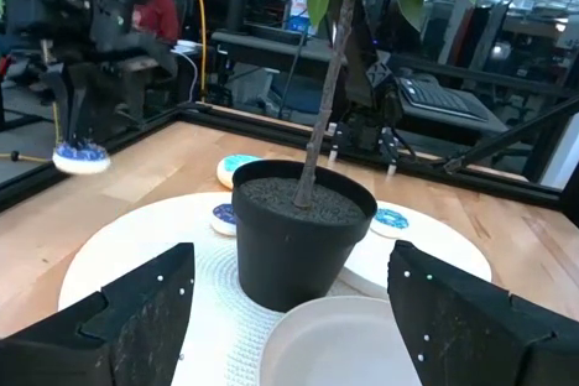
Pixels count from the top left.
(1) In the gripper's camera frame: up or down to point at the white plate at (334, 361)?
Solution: Down.
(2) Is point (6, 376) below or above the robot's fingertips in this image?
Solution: Below.
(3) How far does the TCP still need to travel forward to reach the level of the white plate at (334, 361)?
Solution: 13.9 centimetres.
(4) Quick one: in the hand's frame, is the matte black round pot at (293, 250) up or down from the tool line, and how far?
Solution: Down 8.8 centimetres.
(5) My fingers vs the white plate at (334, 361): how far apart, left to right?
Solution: Right 4.7 centimetres.
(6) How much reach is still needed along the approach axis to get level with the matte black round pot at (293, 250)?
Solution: 17.2 centimetres.
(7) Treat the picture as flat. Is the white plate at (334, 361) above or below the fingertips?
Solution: Below.
